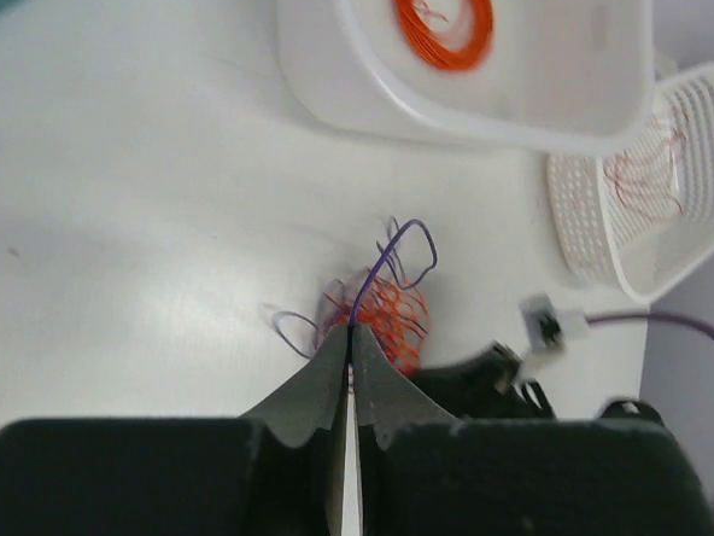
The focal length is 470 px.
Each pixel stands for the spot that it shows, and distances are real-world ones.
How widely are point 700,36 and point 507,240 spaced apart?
432 mm

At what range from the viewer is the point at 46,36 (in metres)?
0.320

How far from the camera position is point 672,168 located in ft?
2.337

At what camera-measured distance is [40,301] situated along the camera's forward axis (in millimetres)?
321

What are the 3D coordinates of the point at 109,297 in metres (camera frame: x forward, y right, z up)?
(0.343, -0.185, -0.022)

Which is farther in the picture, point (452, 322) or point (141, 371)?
point (452, 322)

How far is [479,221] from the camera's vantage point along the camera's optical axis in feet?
1.762

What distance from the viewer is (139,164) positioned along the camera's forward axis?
13.83 inches

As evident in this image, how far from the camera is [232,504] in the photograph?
0.029 metres

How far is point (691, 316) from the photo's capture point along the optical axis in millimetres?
756

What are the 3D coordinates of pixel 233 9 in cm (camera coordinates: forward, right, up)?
(38.6, -10.2, 21.1)

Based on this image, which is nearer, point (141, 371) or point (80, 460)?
point (80, 460)

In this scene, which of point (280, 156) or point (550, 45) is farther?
point (550, 45)

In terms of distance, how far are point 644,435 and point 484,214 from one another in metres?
0.529

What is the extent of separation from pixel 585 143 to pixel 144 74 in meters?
0.351

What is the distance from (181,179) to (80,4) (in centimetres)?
13.4

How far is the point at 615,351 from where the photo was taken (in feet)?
2.280

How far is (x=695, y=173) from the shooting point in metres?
0.723

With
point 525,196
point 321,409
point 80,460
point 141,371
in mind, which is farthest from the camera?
point 525,196

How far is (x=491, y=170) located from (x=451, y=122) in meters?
0.247

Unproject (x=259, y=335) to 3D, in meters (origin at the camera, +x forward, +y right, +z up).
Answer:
(0.404, -0.087, -0.058)

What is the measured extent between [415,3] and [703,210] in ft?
1.853

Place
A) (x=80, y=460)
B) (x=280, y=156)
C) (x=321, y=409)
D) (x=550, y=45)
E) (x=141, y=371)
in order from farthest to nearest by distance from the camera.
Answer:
(x=550, y=45), (x=280, y=156), (x=141, y=371), (x=321, y=409), (x=80, y=460)
